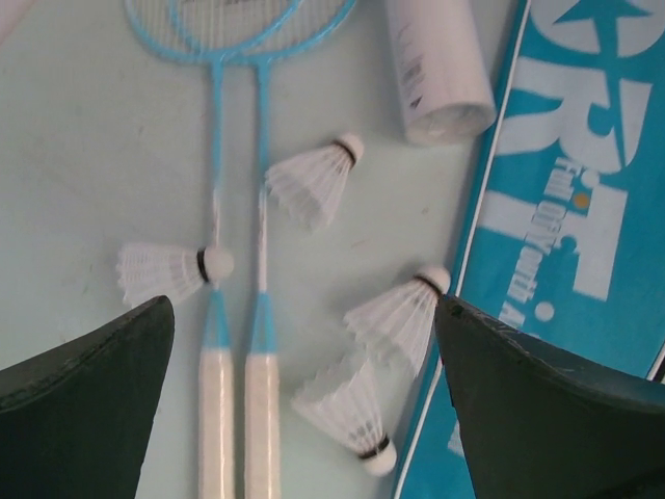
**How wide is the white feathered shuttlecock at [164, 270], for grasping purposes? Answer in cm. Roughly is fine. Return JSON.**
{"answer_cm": 4}

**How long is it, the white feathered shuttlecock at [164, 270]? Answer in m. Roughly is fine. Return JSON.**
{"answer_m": 0.08}

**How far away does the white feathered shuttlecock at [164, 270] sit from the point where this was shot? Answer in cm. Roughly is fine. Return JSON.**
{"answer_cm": 33}

